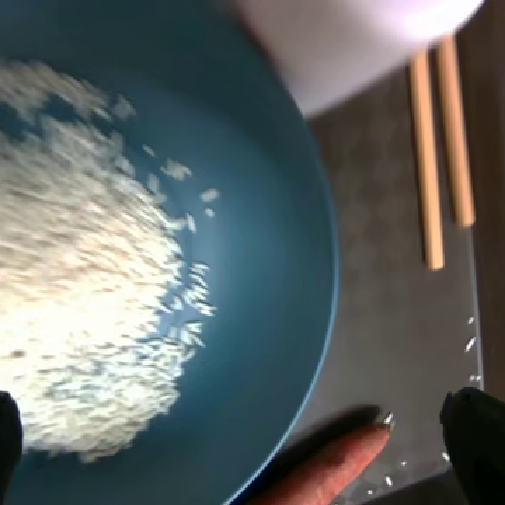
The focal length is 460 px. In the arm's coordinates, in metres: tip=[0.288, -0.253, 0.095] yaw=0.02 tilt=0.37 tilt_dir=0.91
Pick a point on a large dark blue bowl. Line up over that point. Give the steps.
Large dark blue bowl: at (159, 49)
Where the gripper would land: (171, 298)
Error right in the picture: about -0.006 m
Error up in the picture: about 0.090 m
Picture right, in the arm's axes = (cos(yaw), sin(yaw)) = (cos(0.02), sin(0.02)) = (1.000, 0.020)
Picture up, in the arm's axes = (-sin(yaw), cos(yaw)) = (-0.020, 1.000)
Move = error right * picture right + error up * picture up = -0.006 * (1.000, 0.020) + 0.090 * (-0.020, 1.000) = (-0.008, 0.090) m
Goal = tip + move = (0.288, -0.253) + (-0.008, 0.090) = (0.280, -0.163) m
Length of the move = sqrt((-0.008)^2 + 0.090^2) = 0.090 m
Lined up already (within 0.02 m)? 0.090 >= 0.02, so no
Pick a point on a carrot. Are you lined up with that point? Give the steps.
Carrot: at (302, 483)
Where the gripper would land: (171, 298)
Error right in the picture: about 0.055 m
Error up in the picture: about -0.085 m
Picture right, in the arm's axes = (cos(yaw), sin(yaw)) = (cos(0.02), sin(0.02)) = (1.000, 0.020)
Picture up, in the arm's axes = (-sin(yaw), cos(yaw)) = (-0.020, 1.000)
Move = error right * picture right + error up * picture up = 0.055 * (1.000, 0.020) + (-0.085) * (-0.020, 1.000) = (0.057, -0.084) m
Goal = tip + move = (0.288, -0.253) + (0.057, -0.084) = (0.345, -0.337) m
Length of the move = sqrt(0.057^2 + (-0.084)^2) = 0.102 m
Lined up (within 0.02 m)? 0.102 >= 0.02, so no
